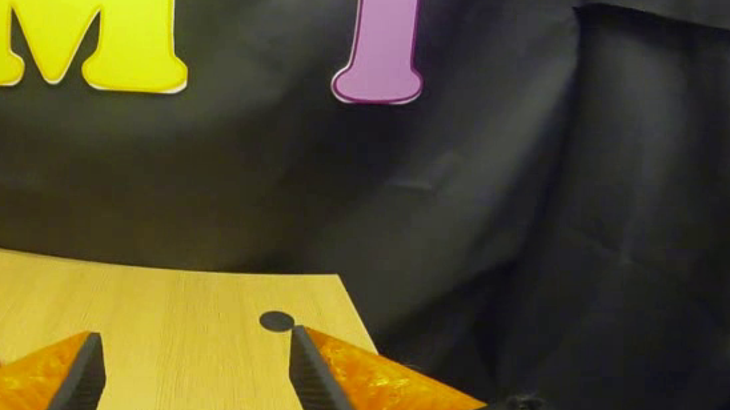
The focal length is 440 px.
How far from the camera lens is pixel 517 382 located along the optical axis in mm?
785

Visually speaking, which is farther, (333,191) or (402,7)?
(333,191)

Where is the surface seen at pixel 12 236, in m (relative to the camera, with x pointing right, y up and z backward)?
(-0.587, -0.087, -0.551)

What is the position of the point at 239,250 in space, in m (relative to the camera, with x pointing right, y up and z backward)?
(-0.217, -0.095, -0.731)

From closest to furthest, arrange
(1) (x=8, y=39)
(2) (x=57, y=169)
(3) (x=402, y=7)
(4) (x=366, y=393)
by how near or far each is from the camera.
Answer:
(4) (x=366, y=393), (1) (x=8, y=39), (2) (x=57, y=169), (3) (x=402, y=7)

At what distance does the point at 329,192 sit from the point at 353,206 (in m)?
0.058

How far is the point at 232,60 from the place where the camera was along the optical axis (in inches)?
21.53

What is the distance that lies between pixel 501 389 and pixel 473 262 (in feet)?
1.065

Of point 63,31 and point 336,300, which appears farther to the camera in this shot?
point 336,300

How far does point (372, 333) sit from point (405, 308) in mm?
98

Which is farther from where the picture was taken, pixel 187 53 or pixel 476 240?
pixel 476 240

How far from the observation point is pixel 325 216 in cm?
74.7

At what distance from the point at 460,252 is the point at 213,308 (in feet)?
1.598

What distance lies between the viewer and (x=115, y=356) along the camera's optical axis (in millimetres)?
476

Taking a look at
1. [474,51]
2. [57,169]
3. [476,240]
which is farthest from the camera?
[476,240]

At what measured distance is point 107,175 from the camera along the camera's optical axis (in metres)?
0.550

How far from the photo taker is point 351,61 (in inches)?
24.09

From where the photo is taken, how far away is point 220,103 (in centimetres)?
56.4

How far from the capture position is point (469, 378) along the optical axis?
0.905 metres

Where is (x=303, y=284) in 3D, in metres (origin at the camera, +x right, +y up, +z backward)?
(-0.108, -0.168, -0.786)

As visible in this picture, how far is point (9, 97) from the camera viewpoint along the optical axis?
0.433 meters

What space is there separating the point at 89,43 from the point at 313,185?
0.431 m

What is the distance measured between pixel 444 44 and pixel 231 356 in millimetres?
631
